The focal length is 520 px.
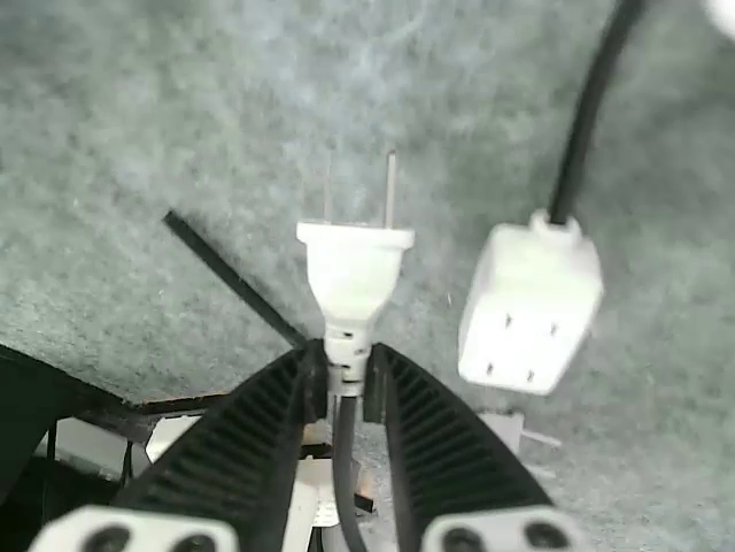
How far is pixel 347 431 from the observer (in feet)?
0.426

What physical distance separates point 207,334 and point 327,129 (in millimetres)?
110

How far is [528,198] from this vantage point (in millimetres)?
138

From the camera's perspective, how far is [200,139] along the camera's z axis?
141mm

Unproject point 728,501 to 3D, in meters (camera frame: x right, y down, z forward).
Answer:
(0.174, 0.110, 0.245)

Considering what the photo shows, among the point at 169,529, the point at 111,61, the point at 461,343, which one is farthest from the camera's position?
the point at 461,343

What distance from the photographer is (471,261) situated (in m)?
0.158

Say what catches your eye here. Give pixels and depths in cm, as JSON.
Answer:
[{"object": "held plug", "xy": [355, 270], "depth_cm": 11.4}]

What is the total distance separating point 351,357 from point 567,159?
7.0cm

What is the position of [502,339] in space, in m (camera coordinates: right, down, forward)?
(0.040, 0.020, 0.149)

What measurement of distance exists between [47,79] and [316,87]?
70 millimetres

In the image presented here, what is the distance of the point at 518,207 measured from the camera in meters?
0.141

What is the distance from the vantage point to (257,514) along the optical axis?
0.263 feet

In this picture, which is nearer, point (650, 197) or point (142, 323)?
point (650, 197)

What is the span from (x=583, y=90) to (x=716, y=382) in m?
0.127

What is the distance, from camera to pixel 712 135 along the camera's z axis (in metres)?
0.119

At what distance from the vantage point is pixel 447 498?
8.4 cm

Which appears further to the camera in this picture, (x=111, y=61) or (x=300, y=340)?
(x=300, y=340)
